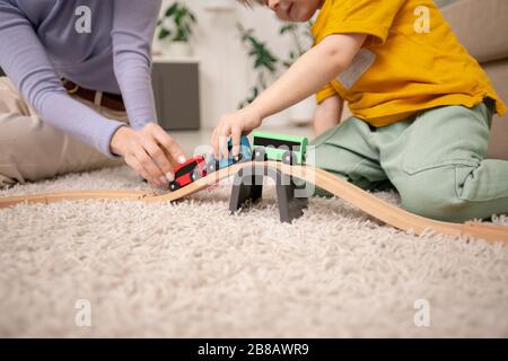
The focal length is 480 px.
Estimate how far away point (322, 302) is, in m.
0.455
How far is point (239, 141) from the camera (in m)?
0.680
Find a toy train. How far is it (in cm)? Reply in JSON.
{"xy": [245, 153], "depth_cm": 68.3}
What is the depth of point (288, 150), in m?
0.680
